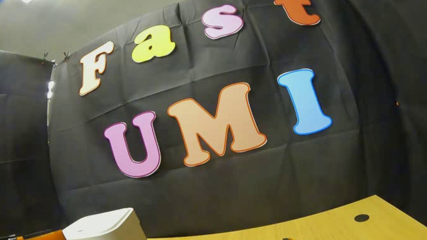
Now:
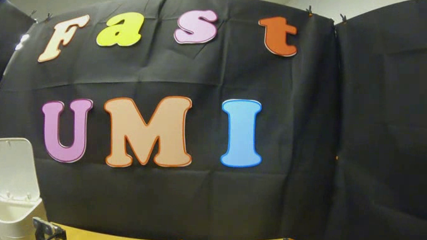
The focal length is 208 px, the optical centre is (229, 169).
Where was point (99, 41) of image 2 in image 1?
[136, 59]
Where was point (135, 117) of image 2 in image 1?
[200, 113]
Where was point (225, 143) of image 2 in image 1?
[293, 114]
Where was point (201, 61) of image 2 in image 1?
[241, 48]
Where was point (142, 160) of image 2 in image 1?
[220, 152]
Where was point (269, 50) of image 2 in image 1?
[297, 23]
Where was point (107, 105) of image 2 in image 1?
[170, 111]
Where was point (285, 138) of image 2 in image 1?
[346, 97]
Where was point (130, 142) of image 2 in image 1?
[203, 138]
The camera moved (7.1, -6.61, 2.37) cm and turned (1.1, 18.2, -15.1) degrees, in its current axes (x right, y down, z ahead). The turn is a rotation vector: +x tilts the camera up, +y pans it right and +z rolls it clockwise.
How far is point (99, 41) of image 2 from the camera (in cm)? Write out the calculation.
In image 1: (136, 59)
Lens distortion: too large to triangulate
Depth by eye ≈ 60.9 cm
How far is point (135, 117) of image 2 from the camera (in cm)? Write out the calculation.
In image 1: (200, 113)
Lens distortion: too large to triangulate
Depth by eye ≈ 68.7 cm
